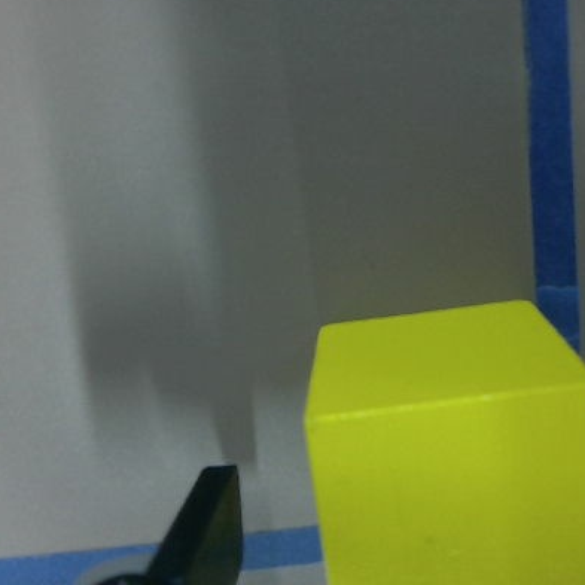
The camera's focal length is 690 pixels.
Would you say the block is less than 110mm from the gripper's fingertips? (Y/N)
Answer: Y
